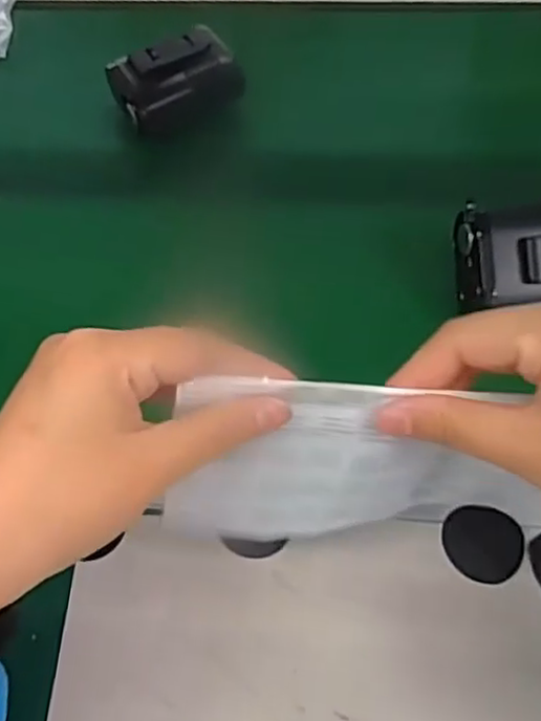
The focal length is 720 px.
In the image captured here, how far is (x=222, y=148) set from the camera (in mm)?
587

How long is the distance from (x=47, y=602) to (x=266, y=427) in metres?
0.173

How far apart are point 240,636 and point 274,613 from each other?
0.74 inches

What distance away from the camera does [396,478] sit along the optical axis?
0.285 meters

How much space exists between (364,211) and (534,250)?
0.205 metres

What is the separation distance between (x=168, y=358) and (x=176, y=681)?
18.2 centimetres

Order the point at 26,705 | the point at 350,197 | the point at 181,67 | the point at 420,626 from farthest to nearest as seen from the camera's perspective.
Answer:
1. the point at 350,197
2. the point at 181,67
3. the point at 420,626
4. the point at 26,705

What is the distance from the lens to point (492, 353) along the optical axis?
224 mm

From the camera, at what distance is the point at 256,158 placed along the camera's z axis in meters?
0.588

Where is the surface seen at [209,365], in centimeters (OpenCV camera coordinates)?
(-2.0, 0.1, 22.7)

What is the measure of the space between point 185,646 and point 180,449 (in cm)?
15.2

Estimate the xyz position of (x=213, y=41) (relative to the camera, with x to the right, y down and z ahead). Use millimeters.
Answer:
(-41, -226, 496)

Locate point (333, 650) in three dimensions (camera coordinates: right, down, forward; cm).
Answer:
(2.7, 13.1, 33.6)

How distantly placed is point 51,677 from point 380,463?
0.181 m

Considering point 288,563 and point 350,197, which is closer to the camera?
point 288,563

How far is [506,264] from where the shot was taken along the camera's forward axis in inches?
16.00

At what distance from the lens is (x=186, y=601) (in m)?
0.343

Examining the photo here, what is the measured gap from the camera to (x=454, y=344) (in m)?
0.230

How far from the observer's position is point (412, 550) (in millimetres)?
361

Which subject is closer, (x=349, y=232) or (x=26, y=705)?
(x=26, y=705)

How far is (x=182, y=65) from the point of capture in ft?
1.600

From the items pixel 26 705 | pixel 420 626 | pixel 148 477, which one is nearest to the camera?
pixel 148 477

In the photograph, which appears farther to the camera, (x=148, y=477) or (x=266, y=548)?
(x=266, y=548)
